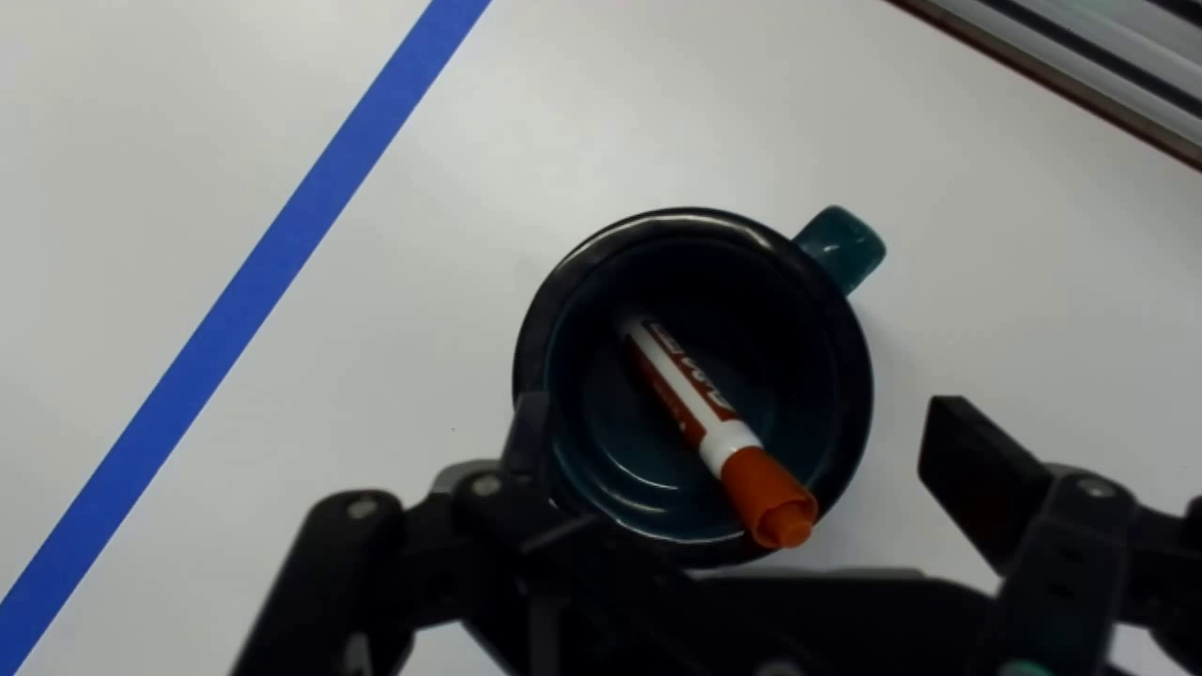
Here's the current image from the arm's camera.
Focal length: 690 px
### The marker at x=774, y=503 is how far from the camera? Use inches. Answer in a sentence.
The depth of the marker at x=774, y=503 is 6.9 in.

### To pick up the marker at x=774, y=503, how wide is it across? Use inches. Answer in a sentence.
The marker at x=774, y=503 is roughly 0.7 in across.

